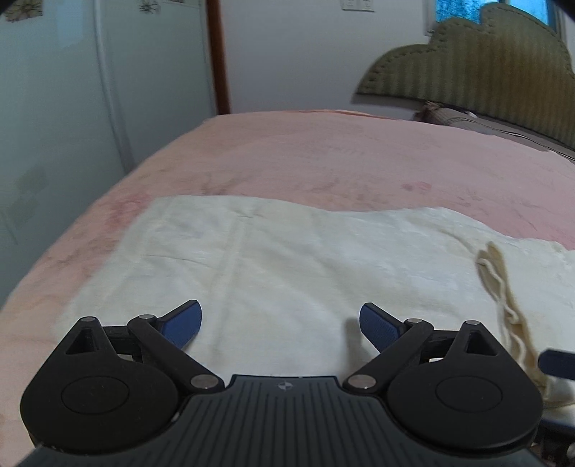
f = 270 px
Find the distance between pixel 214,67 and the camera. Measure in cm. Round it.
129 centimetres.
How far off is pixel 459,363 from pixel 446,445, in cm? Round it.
3 centimetres.
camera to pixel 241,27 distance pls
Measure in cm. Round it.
114 centimetres.
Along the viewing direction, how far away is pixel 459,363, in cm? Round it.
6 centimetres.
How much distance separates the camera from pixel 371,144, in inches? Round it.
19 inches.
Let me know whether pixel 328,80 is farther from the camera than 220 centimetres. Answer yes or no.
No.
